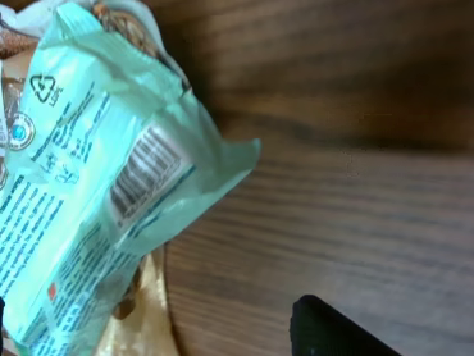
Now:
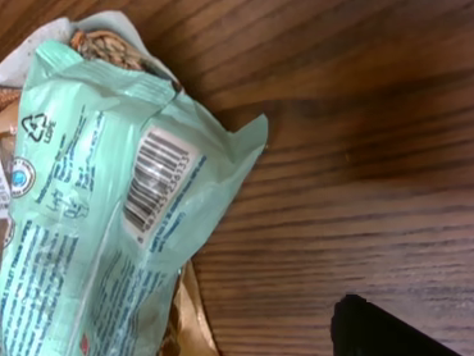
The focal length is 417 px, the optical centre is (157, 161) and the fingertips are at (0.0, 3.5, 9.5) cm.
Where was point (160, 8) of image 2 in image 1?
out of view
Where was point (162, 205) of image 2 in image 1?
[146, 199]
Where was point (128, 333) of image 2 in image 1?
[93, 296]
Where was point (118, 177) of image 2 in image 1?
[112, 158]
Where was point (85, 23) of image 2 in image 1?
[109, 2]
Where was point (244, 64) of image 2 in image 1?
[255, 75]
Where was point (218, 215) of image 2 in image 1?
[194, 218]
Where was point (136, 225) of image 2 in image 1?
[118, 210]
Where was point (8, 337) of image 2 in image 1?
out of view
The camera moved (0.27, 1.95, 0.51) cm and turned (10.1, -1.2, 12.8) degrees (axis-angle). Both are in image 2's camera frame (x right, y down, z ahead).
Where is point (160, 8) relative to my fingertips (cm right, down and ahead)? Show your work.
Same point in image 1: out of view, so can't triangulate
Depth by eye ≈ 13.6 cm
Right of the camera = (x - centre x) * depth / focal length = (160 - 157) * 13.6 / 417 = 0.1 cm
Down from the camera = (y - centre y) * depth / focal length = (8 - 161) * 13.6 / 417 = -5.0 cm
Offset = (right, down, depth) - fingertips = (0.1, -5.0, 13.6) - (0.0, 3.5, 9.5) = (0.1, -8.5, 4.1) cm
Between the fingers? no
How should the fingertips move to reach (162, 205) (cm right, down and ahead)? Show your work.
Same point in image 1: (146, 199)
Lens distortion: small
Without the rotation = (146, 199) rotated by (-10.1, 1.2, -12.8) degrees = (172, 275)
Shift in y = 275 - 205 = 70 px
Pixels from centre = 275 - 161 = 114 px
Depth = (focal length * move down - pixels from centre * move ahead) / shift = (417 * 1.95 - 114 * 0.51) / 70 = (813.15 - 58.14) / 70 = 755.01 / 70 = 10.8 cm
Right of the camera = (x - centre x) * depth / focal length = (162 - 157) * 10.8 / 417 = 0.1 cm
Down from the camera = (y - centre y) * depth / focal length = (205 - 161) * 10.8 / 417 = 1.1 cm
Offset = (right, down, depth) - fingertips = (0.1, 1.1, 10.8) - (0.0, 3.5, 9.5) = (0.1, -2.4, 1.3) cm
Between the fingers? no
